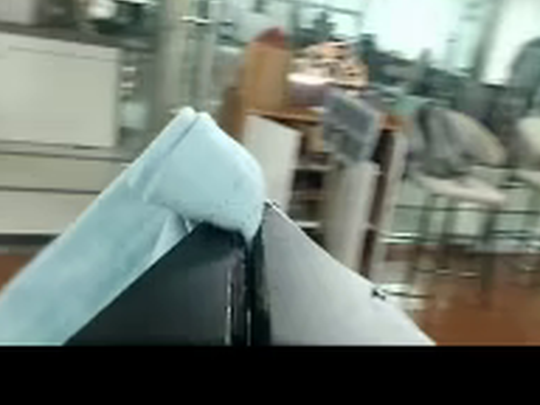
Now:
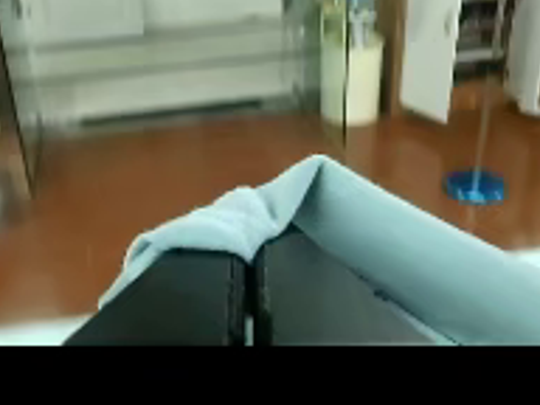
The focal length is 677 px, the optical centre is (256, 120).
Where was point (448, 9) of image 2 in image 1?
[275, 177]
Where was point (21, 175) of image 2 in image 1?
out of view
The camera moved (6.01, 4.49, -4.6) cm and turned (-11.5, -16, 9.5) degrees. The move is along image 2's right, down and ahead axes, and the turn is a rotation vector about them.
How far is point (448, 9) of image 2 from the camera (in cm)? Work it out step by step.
Same point in image 1: (275, 177)
Lens distortion: small
Without the rotation = (275, 177) rotated by (11.5, 16, -9.5) degrees = (469, 19)
Shift in x = 469 - 448 = 21 px
Pixels from centre = 469 - 256 = 213 px
Depth = (focal length * move right - pixels from centre * move ahead) / shift = (677 * 6.01 - 213 * (-4.6)) / 21 = (4068.77 - (-979.8)) / 21 = 5048.57 / 21 = 240.4 cm
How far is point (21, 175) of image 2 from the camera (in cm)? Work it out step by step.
Same point in image 1: out of view, so can't triangulate
Estimated depth: about 237.5 cm
